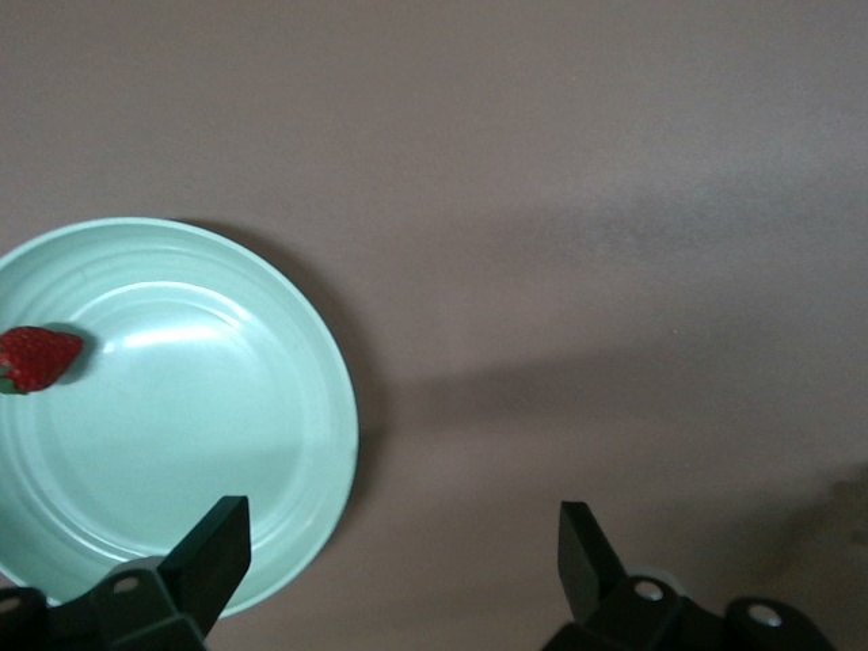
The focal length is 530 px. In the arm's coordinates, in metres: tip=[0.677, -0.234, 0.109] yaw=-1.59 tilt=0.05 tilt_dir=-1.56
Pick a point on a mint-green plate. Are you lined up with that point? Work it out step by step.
Mint-green plate: at (206, 392)
Spot straight below the gripper: (408, 432)
Offset right in the picture ≈ -0.101 m
Offset up in the picture ≈ 0.024 m
Picture right, in the arm's axes = (cos(yaw), sin(yaw)) = (cos(-1.59), sin(-1.59)) = (-0.019, -1.000)
Picture up, in the arm's axes = (-sin(yaw), cos(yaw)) = (1.000, -0.019)
Move = offset right · picture right + offset up · picture up = -0.101 · (-0.019, -1.000) + 0.024 · (1.000, -0.019) = (0.026, 0.101) m
New position = tip + move = (0.677, -0.234) + (0.026, 0.101) = (0.703, -0.133) m
Distance to move = √(0.026² + 0.101²) = 0.104 m
Lined up (within 0.02 m)? 0.104 ≥ 0.02, so no
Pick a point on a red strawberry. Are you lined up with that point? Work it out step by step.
Red strawberry: at (37, 356)
Spot straight below the gripper: (408, 432)
Offset right in the picture ≈ -0.169 m
Offset up in the picture ≈ 0.048 m
Picture right, in the arm's axes = (cos(yaw), sin(yaw)) = (cos(-1.59), sin(-1.59)) = (-0.019, -1.000)
Picture up, in the arm's axes = (-sin(yaw), cos(yaw)) = (1.000, -0.019)
Move = offset right · picture right + offset up · picture up = -0.169 · (-0.019, -1.000) + 0.048 · (1.000, -0.019) = (0.051, 0.168) m
New position = tip + move = (0.677, -0.234) + (0.051, 0.168) = (0.728, -0.066) m
Distance to move = √(0.051² + 0.168²) = 0.176 m
Lined up (within 0.02 m)? 0.176 ≥ 0.02, so no
